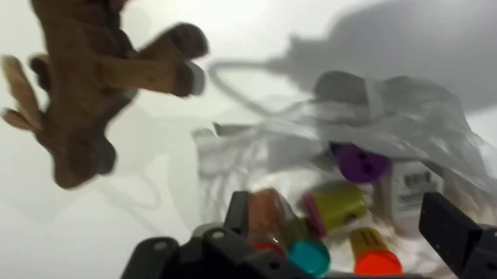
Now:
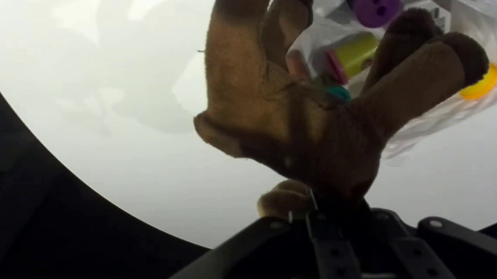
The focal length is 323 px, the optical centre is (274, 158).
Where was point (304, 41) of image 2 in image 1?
[281, 180]
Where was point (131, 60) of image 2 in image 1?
hidden
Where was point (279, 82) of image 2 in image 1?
moved
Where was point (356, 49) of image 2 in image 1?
[338, 200]
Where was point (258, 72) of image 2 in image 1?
moved
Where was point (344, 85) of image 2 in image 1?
[322, 238]
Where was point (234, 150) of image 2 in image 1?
moved
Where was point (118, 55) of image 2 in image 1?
hidden
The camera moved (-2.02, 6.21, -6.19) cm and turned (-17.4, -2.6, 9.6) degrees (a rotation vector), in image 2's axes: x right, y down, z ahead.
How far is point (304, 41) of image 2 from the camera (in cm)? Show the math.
In image 1: (281, 180)
Lens distortion: small
Corrected for the turn = (281, 180) rotated by (17.4, 2.6, -9.6) degrees = (291, 78)
Parallax in y = 78 − 41 = 37 px
Pixels from centre = 78 − 158 = -80 px
Depth = (focal length × move down − pixels from centre × move ahead) / parallax = (323 × 6.21 − (-80) × (-6.19)) / 37 = (2005.83 − 495.2) / 37 = 1510.63 / 37 = 40.8 cm
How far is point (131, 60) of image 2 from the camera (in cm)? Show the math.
In image 1: hidden, so can't triangulate
Depth by eye ≈ 42.6 cm
